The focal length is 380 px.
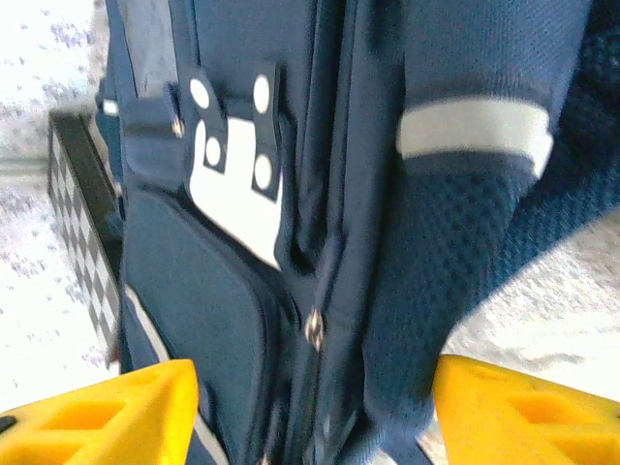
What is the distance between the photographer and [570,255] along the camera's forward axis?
0.141 meters

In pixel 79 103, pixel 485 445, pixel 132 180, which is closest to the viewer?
pixel 485 445

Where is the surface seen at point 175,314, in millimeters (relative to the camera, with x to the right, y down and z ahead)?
(-94, 56, 261)

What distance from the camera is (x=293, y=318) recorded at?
0.168 m

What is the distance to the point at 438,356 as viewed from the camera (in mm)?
92

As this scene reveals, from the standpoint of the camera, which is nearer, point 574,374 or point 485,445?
point 485,445

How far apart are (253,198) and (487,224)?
118 mm

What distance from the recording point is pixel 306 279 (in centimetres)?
15.3

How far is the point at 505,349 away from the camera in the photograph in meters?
0.164

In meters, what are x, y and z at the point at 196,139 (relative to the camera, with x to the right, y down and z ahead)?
(-0.068, -0.055, 0.222)

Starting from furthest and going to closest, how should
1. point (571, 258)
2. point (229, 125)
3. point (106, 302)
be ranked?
point (106, 302) → point (229, 125) → point (571, 258)

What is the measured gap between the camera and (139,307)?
1.041 feet

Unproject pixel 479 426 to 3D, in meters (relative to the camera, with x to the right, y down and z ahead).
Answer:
(0.032, 0.036, 0.070)

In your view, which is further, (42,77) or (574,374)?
(42,77)

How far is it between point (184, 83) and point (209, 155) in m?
0.053

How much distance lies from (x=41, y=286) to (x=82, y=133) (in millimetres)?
270

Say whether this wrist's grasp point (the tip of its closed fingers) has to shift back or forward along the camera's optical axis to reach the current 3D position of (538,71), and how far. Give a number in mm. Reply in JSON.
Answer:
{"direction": "back", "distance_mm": 18}

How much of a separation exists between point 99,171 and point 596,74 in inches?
22.87

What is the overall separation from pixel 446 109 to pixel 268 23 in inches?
4.10

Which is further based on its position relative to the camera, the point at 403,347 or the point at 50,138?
the point at 50,138

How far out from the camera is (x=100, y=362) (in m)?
0.641

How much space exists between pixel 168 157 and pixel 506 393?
25.1 centimetres

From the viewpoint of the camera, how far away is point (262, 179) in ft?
0.554

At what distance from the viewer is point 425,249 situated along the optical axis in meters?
0.089

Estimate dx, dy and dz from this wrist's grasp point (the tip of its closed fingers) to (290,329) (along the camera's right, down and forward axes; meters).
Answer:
(-0.011, 0.008, 0.076)

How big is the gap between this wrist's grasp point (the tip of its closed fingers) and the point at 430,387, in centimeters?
2.9

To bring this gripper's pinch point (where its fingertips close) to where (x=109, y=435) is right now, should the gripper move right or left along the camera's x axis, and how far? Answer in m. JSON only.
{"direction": "left", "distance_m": 0.033}
